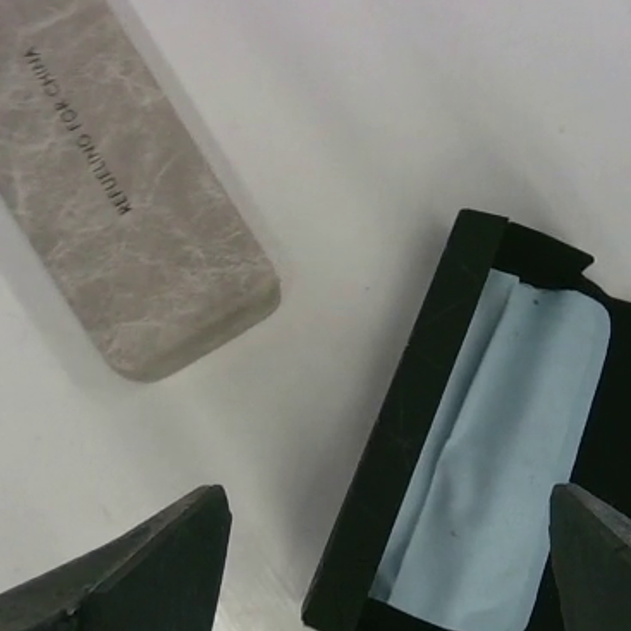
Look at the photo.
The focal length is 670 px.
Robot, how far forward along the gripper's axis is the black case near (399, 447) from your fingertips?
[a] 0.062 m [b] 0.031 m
[a]
